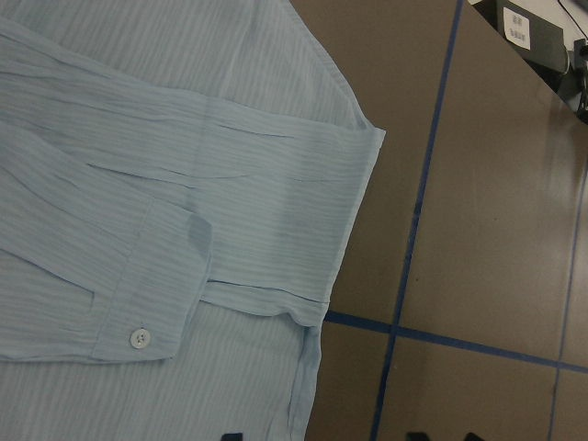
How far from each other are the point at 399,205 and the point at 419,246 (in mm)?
55

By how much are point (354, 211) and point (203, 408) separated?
0.201 metres

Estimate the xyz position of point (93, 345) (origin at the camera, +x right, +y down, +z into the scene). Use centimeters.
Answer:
(-12.4, 7.6, 26.2)

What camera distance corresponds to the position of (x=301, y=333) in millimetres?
359

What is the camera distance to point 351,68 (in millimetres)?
403

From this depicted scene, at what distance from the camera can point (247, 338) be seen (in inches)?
12.97

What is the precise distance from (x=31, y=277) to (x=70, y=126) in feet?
0.302

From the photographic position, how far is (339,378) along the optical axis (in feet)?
1.281

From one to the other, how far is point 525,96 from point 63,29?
0.592m

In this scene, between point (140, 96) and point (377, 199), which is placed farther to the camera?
point (377, 199)

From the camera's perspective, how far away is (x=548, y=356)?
64.9cm

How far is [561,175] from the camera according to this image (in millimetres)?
681

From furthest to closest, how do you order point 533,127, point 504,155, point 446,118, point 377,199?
point 533,127 → point 504,155 → point 446,118 → point 377,199

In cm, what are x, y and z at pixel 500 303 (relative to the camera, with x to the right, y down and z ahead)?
(27.1, 10.6, 56.2)

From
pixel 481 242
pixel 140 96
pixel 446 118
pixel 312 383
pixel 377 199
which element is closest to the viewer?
pixel 140 96

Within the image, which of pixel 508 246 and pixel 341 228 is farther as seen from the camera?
pixel 508 246

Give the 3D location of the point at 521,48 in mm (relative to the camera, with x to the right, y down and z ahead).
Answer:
(362, -279, 680)

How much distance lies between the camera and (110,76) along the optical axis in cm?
27.3

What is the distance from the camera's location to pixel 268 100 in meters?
0.346

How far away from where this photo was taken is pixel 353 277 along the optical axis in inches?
15.82

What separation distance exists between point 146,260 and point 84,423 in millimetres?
106

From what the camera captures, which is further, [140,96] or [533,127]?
[533,127]

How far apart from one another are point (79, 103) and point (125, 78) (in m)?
0.034
